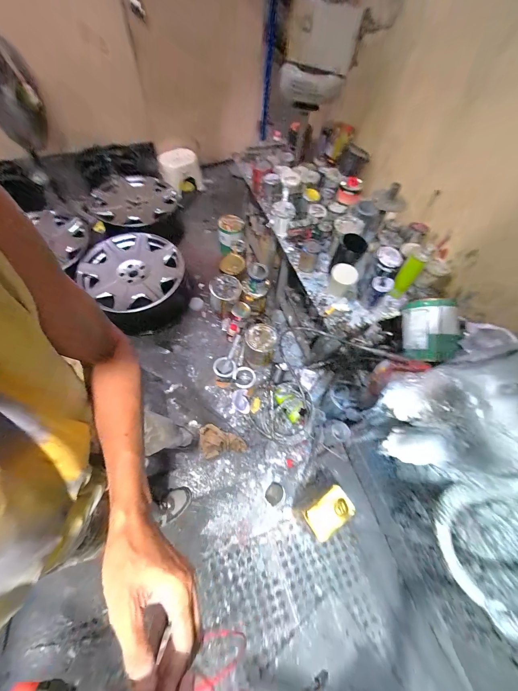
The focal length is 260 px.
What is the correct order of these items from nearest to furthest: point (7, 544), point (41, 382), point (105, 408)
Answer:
point (7, 544)
point (41, 382)
point (105, 408)

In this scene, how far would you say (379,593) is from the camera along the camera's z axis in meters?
1.049

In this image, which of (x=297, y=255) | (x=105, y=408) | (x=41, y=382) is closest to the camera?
(x=41, y=382)

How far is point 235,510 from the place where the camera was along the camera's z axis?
1168 millimetres

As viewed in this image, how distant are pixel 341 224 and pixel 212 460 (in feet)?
3.906

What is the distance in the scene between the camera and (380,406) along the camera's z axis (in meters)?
0.527

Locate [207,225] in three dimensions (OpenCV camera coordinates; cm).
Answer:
(-41.4, -96.9, 211.3)

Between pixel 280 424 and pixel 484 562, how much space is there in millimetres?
846

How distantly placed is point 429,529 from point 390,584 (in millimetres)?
469

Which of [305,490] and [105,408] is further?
[305,490]

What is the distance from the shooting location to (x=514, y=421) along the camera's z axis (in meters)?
0.468

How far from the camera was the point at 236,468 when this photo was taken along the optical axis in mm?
1238

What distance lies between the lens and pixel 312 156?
142.2 cm

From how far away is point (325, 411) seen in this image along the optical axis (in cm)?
134.2

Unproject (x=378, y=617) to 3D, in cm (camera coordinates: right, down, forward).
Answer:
(46.5, 106.0, 101.8)

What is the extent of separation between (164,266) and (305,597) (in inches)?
65.86

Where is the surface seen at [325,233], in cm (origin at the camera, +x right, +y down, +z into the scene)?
(27.6, -46.5, 108.7)

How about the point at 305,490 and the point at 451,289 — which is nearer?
the point at 451,289

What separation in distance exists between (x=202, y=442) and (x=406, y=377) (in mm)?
1008

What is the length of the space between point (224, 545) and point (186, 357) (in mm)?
908

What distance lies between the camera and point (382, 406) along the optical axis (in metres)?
0.520

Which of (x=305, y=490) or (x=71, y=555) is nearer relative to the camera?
(x=71, y=555)

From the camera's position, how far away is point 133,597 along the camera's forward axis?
23.4 cm
